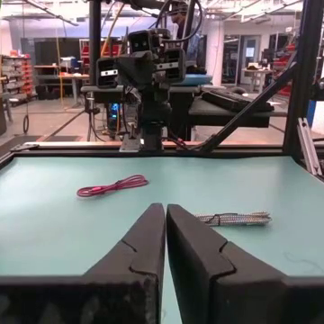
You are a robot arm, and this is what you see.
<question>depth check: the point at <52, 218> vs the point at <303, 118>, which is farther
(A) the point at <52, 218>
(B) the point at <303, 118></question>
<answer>B</answer>
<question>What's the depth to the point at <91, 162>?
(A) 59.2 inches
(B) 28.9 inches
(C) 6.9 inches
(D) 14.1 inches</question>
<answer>B</answer>
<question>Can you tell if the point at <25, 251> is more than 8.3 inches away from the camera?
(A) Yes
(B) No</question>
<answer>A</answer>
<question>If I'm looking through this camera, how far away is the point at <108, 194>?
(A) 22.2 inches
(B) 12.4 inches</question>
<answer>A</answer>
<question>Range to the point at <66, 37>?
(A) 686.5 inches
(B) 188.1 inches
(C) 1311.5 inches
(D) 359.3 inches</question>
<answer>B</answer>
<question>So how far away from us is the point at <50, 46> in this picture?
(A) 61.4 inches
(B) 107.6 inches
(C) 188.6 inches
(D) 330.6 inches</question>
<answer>C</answer>
